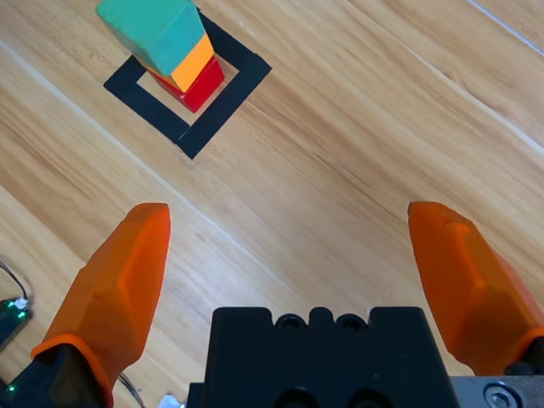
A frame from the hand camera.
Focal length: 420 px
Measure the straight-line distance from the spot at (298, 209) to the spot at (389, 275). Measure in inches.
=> 3.5 inches
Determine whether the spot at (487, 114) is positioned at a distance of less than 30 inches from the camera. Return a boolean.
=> True
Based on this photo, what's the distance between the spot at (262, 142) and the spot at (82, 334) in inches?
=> That's roughly 10.6 inches.
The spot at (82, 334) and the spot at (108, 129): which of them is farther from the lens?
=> My answer is the spot at (108, 129).
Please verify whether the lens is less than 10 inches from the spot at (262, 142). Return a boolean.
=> False
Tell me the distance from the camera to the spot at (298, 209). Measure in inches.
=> Around 13.3 inches.
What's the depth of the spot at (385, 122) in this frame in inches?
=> 13.5 inches or so.
